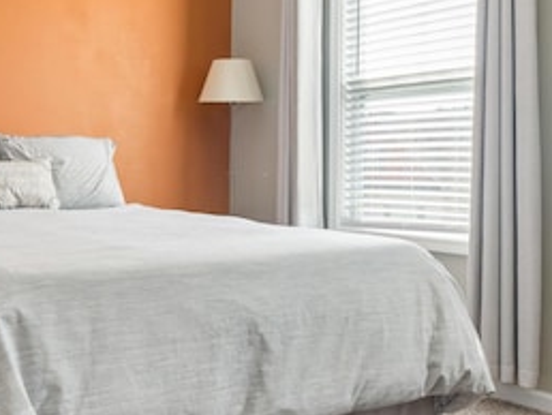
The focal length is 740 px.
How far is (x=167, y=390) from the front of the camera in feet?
4.82

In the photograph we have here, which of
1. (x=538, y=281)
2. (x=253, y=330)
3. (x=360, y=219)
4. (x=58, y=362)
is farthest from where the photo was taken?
(x=360, y=219)

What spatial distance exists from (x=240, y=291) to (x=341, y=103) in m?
2.38

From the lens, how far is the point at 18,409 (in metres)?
1.23

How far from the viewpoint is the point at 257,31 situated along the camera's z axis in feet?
14.1

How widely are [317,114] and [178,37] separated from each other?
0.96 metres

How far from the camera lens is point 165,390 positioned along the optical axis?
147 cm

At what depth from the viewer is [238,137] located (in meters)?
4.47

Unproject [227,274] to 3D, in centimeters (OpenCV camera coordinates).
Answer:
(-11, 15, 168)

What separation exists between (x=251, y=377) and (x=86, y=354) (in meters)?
0.40

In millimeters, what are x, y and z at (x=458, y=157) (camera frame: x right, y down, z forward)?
(766, -217, 3415)

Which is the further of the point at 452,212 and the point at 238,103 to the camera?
the point at 238,103

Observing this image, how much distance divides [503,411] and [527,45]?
140 cm

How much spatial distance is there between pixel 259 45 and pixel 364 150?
3.13ft

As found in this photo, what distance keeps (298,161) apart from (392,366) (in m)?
2.05

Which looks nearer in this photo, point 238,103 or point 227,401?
point 227,401

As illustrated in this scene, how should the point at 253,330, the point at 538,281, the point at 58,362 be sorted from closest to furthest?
1. the point at 58,362
2. the point at 253,330
3. the point at 538,281

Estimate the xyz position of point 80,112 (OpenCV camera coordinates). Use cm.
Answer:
(-103, -50, 379)

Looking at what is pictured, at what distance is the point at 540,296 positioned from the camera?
3051 mm

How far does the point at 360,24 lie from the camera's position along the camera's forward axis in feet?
12.6

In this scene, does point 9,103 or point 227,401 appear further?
point 9,103

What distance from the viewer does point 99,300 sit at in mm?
1452

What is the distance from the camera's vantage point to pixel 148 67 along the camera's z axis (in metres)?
4.09
